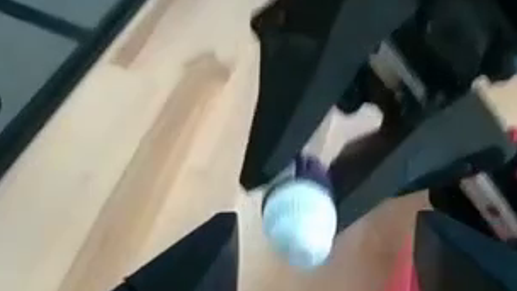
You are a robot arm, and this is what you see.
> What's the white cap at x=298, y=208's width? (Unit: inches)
0.6 inches
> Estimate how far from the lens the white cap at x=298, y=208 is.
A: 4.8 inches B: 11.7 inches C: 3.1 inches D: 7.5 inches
A
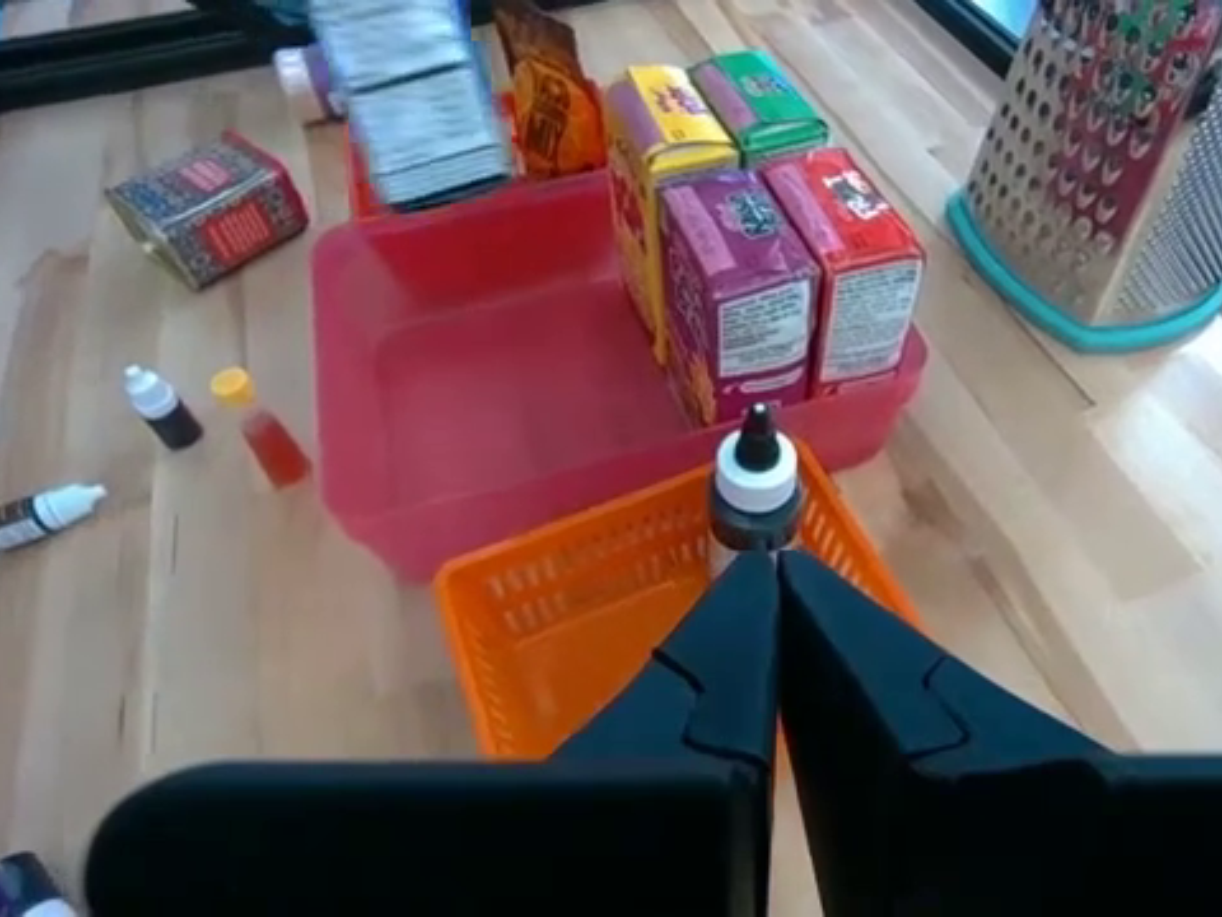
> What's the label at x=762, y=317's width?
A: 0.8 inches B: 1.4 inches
B
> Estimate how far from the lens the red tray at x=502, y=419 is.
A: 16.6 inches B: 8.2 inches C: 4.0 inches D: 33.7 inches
A
